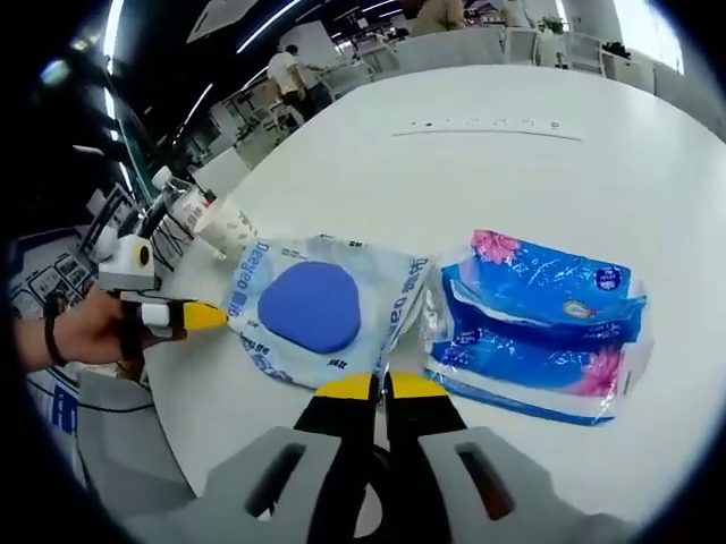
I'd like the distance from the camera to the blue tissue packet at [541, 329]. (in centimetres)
10.1 centimetres.
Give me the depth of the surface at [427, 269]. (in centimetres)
14.9 centimetres.
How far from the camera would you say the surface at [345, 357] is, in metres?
0.154 metres.
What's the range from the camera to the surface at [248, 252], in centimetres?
24.2 centimetres.
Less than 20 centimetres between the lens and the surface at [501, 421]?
Yes.
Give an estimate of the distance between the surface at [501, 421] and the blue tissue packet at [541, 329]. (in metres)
0.055 metres.
